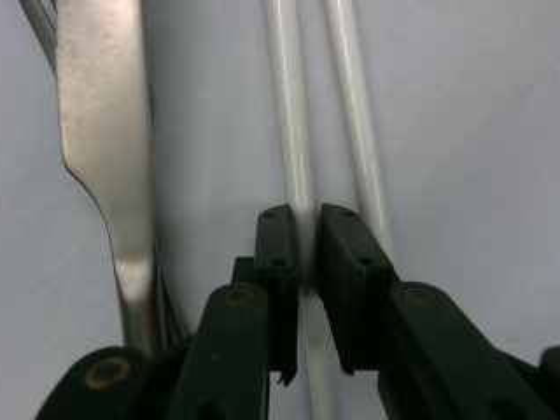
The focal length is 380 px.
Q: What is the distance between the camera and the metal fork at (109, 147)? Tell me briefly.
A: From the lens, the metal fork at (109, 147) is about 3.4in away.
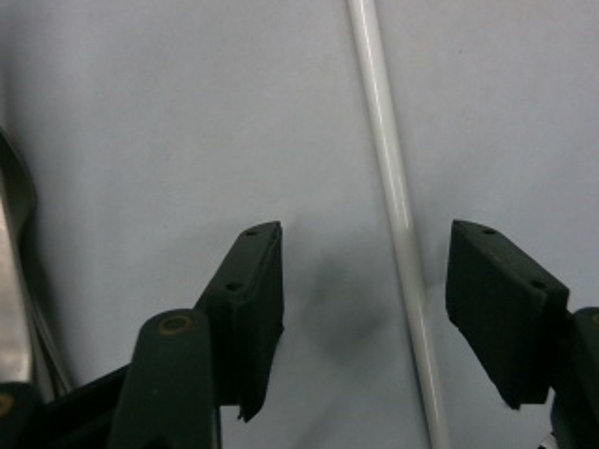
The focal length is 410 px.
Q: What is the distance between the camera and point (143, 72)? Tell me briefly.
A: From the lens, point (143, 72) is about 4.6in away.
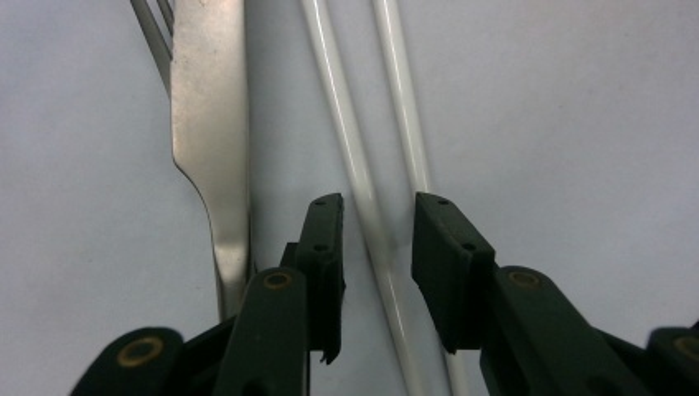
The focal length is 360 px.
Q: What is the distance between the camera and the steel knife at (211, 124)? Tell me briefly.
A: From the lens, the steel knife at (211, 124) is about 3.8in away.
